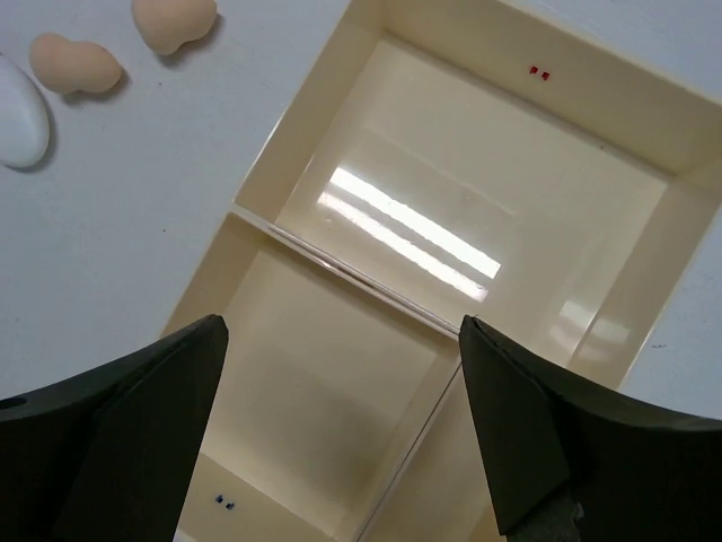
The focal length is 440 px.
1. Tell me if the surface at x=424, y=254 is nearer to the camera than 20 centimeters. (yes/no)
no
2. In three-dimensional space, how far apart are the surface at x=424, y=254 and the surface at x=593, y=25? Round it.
~19 centimeters
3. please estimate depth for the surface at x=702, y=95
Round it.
~21 centimeters
